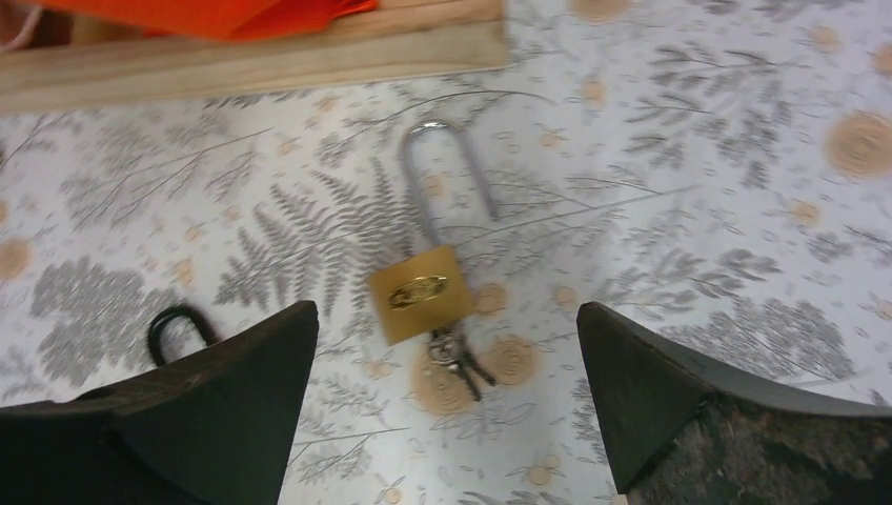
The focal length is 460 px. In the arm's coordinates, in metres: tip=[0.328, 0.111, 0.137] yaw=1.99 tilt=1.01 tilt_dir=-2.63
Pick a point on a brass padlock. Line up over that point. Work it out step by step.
Brass padlock: pixel (422, 299)
Where the gripper would land: (482, 315)
Gap right in the picture ≈ -0.034 m
Gap up in the picture ≈ 0.011 m
Picture right, in the arm's axes = (cos(yaw), sin(yaw)) = (cos(1.99), sin(1.99)) = (-0.407, 0.913)
Picture up, in the arm's axes = (-sin(yaw), cos(yaw)) = (-0.913, -0.407)
Move = gap right × picture right + gap up × picture up = -0.034 × (-0.407, 0.913) + 0.011 × (-0.913, -0.407) = (0.004, -0.036) m
Target = tip + move = (0.328, 0.111) + (0.004, -0.036) = (0.332, 0.075) m
Length of the move = √(0.004² + (-0.036)²) = 0.036 m
Lined up before the move (within 0.02 m)? 0.036 ≥ 0.02, so no
